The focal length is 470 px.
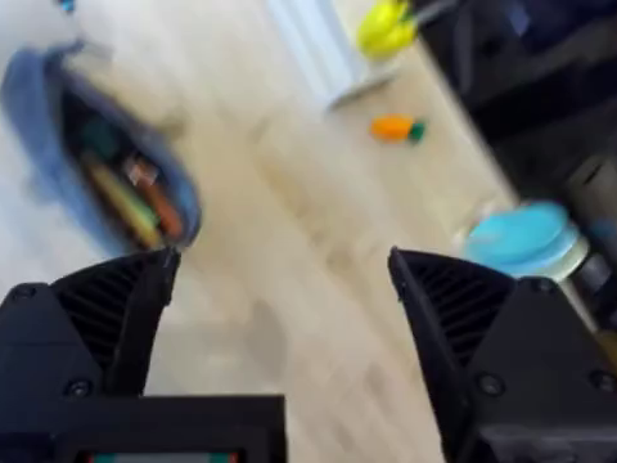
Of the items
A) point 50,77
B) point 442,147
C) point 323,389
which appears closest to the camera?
point 50,77

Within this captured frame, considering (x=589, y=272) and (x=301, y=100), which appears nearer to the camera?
(x=301, y=100)

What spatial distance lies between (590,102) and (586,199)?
0.81m

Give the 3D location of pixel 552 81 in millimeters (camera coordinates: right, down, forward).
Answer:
(726, -450, 1448)

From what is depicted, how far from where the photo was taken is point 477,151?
0.71m

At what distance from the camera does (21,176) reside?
0.44 m

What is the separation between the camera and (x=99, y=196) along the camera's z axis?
0.44 m

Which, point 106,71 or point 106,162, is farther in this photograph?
point 106,71

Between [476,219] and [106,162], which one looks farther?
[476,219]

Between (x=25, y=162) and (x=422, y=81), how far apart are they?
0.52 meters

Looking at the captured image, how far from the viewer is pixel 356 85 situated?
553 mm

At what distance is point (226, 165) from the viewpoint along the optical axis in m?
0.53

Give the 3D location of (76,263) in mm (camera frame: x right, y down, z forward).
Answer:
(-230, 31, 452)

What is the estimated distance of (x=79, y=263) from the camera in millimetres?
453

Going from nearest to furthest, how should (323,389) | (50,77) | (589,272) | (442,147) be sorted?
(50,77) < (323,389) < (442,147) < (589,272)

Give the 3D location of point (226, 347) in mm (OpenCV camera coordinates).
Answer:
(-89, 126, 507)

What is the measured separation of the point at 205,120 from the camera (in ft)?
1.73

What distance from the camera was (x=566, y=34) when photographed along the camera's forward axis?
137.7cm

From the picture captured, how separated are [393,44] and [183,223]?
0.30 meters

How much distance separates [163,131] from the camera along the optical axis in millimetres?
504

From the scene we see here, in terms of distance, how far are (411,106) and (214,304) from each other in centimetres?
38.7

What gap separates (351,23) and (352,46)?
0.093 ft

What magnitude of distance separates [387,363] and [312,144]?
0.29 meters
